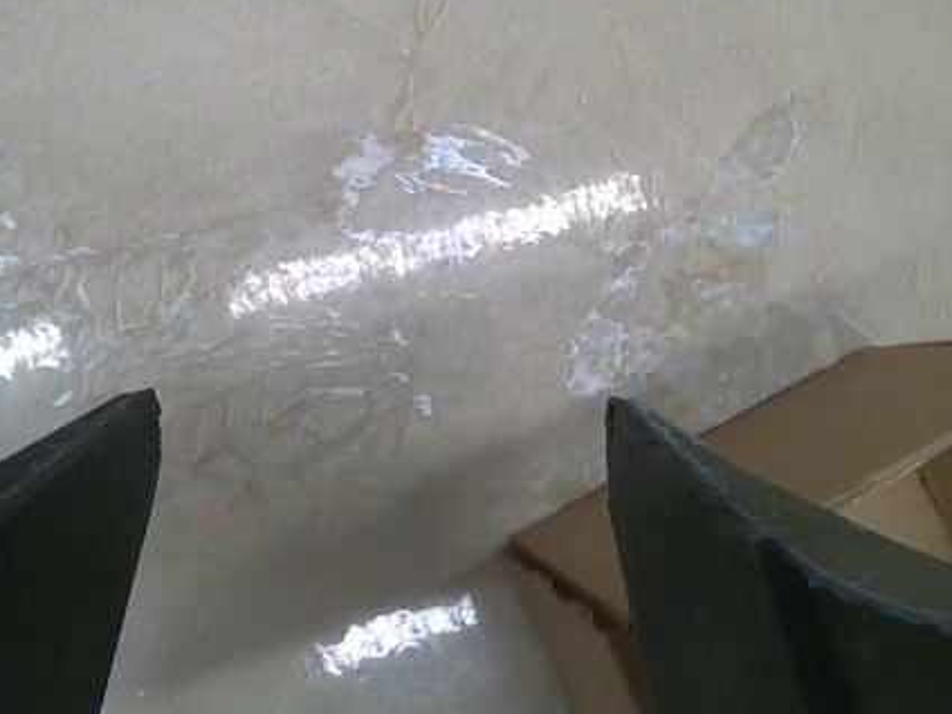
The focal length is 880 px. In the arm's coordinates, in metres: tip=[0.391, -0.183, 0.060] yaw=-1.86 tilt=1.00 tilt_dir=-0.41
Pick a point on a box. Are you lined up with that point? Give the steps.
Box: at (919, 438)
Spot straight below the gripper: (349, 413)
Gap right in the image ≈ 0.098 m
Gap up in the image ≈ -0.004 m
Image right, in the arm's axes = (cos(yaw), sin(yaw)) = (cos(-1.86), sin(-1.86)) = (-0.285, -0.958)
Image up, in the arm's axes = (-sin(yaw), cos(yaw)) = (0.958, -0.285)
Move = gap right × image right + gap up × image up = 0.098 × (-0.285, -0.958) + (-0.004) × (0.958, -0.285) = (-0.032, -0.093) m
New position = tip + move = (0.391, -0.183) + (-0.032, -0.093) = (0.359, -0.276) m
Distance to move = √((-0.032)² + (-0.093)²) = 0.098 m
Lined up (within 0.02 m)? 0.098 ≥ 0.02, so no
